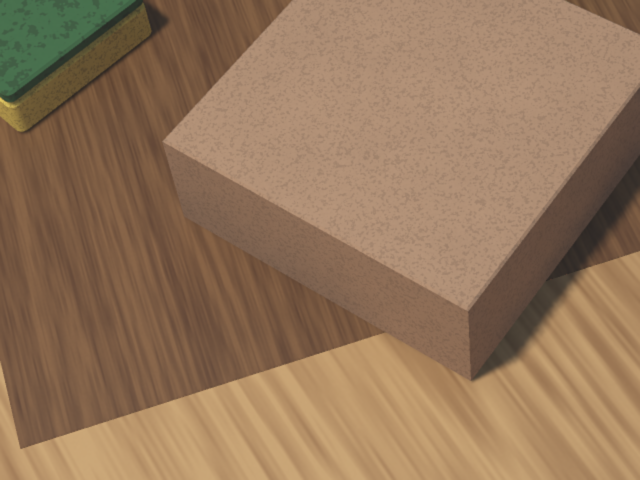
- What's the camera's distance to the spot at pixel (599, 369)?
A: 0.270 meters B: 0.526 meters C: 0.139 meters D: 1.022 meters
- B: 0.526 meters
- What distance is the spot at pixel (333, 408) from the camera at?
A: 0.118 meters B: 0.527 meters C: 0.194 meters D: 0.320 meters
- B: 0.527 meters
- How much distance lies between the spot at pixel (333, 408) and the spot at pixel (469, 249), point to point?
A: 0.016 meters B: 0.071 meters C: 0.008 meters D: 0.034 meters
- B: 0.071 meters
- Is the spot at pixel (279, 151) less than 1 meter from the camera?
A: Yes B: No
- A: Yes
